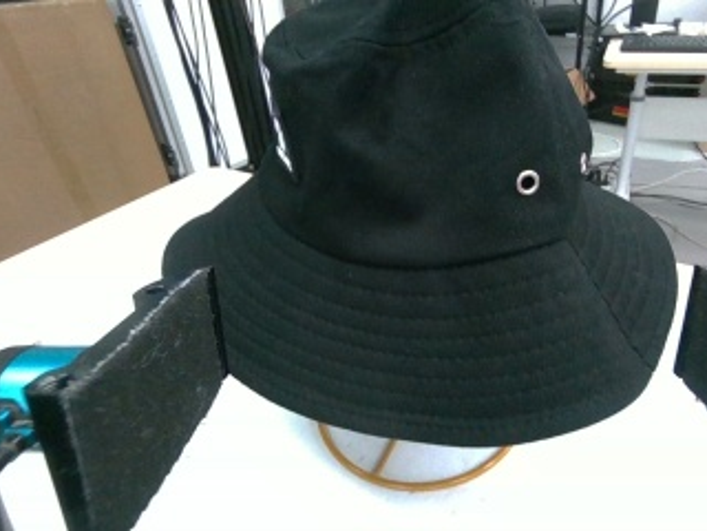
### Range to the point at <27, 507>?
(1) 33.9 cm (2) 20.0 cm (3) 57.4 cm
1

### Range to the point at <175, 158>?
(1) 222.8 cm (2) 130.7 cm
1

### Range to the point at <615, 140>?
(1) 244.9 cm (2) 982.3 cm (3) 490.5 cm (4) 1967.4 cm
1

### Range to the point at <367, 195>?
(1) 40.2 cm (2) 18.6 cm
2

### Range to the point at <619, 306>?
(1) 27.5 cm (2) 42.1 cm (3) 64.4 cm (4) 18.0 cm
4

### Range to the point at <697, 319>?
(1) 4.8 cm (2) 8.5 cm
2

